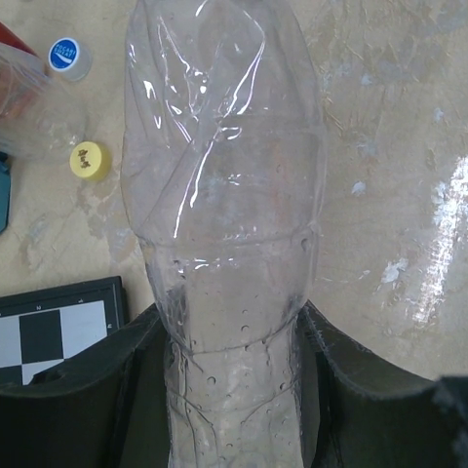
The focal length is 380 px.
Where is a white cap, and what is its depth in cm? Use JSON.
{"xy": [69, 56], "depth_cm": 30.0}
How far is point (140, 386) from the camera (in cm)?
8.8
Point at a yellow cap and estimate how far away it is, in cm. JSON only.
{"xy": [91, 160], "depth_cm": 29.0}
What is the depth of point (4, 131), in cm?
24.4
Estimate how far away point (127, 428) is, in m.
0.08
